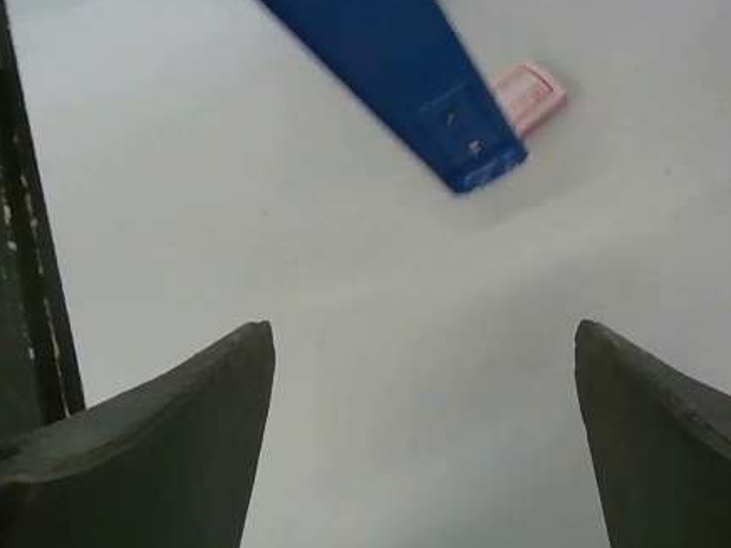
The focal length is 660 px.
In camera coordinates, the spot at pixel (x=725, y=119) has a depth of 36.6 centimetres.
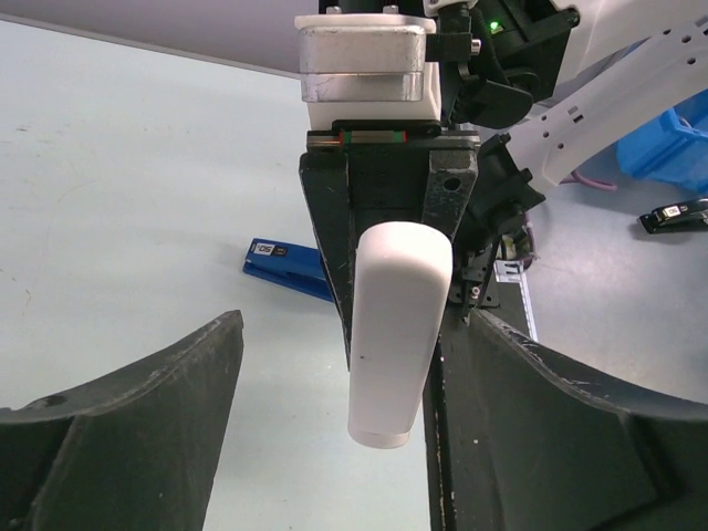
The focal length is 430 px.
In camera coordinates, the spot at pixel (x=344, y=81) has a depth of 14.8 centimetres.
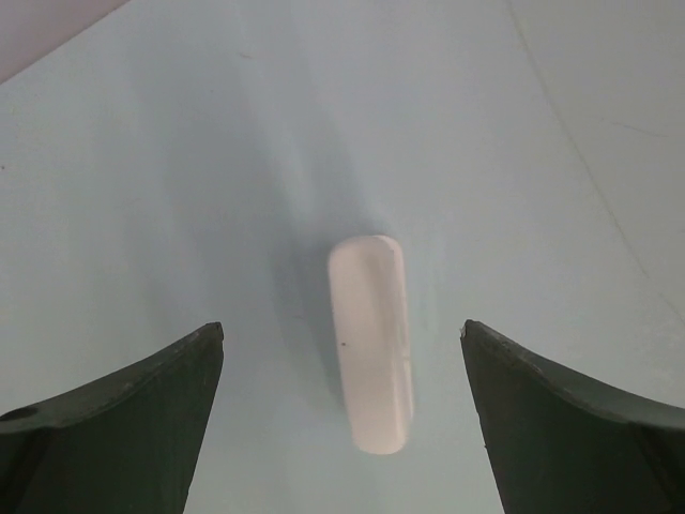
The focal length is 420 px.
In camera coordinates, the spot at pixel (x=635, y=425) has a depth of 6.6 centimetres.
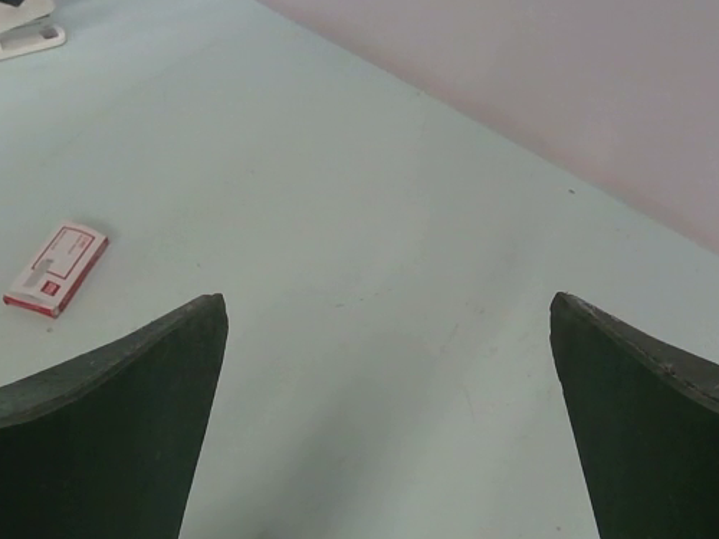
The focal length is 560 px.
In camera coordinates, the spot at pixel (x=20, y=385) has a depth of 9.1 centimetres.
